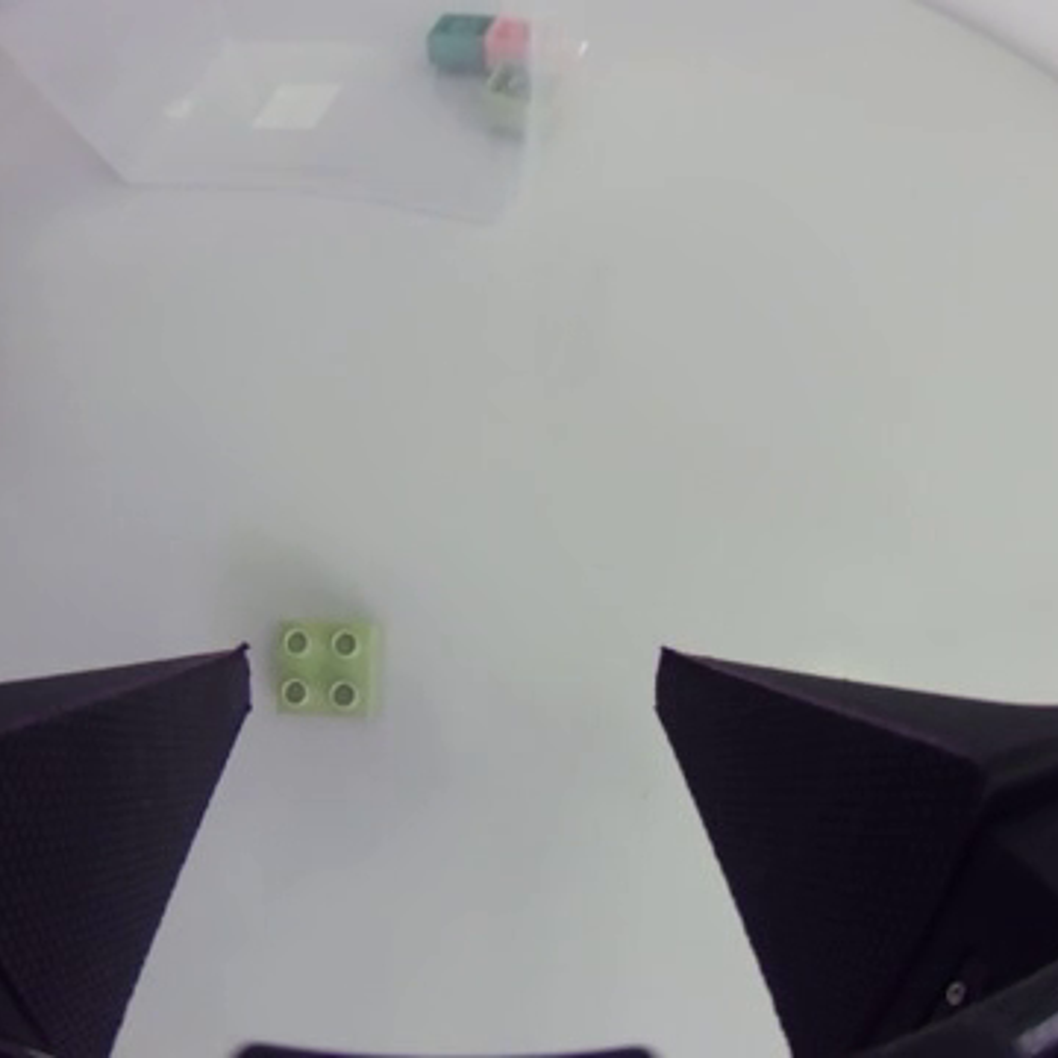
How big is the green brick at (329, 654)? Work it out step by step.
Real span ≈ 3.0 cm
Endpoints: (329, 621), (329, 715)
Span in the image = 715 - 621 = 94 px
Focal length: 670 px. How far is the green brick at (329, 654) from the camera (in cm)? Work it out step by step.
Depth = focal length · real span / span in the image = 670 · 3.0 / 94 = 21.4 cm
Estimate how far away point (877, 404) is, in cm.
23.3
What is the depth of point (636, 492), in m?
0.232
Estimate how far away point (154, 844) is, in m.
0.071
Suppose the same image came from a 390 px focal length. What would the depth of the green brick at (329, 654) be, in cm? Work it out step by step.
Depth = focal length · real span / span in the image = 390 · 3.0 / 94 = 12.4 cm
